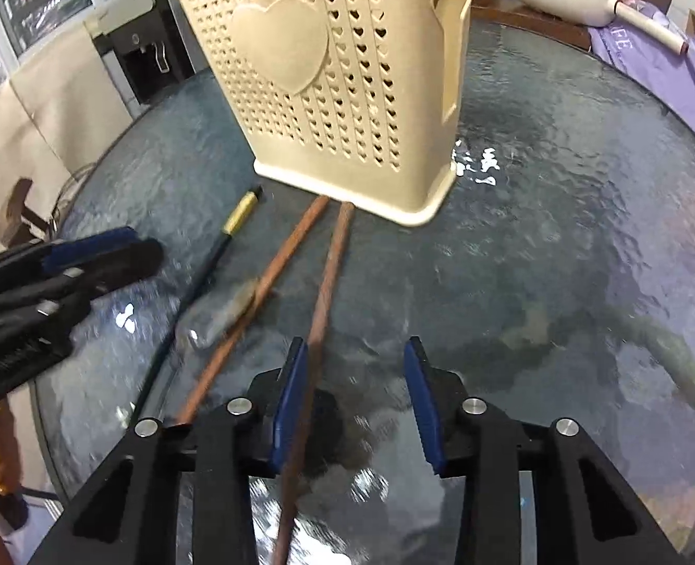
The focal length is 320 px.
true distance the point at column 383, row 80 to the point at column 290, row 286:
4 inches.
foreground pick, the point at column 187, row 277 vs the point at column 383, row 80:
The point at column 383, row 80.
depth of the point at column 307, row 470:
5 inches.
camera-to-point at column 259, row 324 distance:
6 inches.
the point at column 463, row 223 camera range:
7 inches.
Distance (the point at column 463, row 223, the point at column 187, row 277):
6 inches.
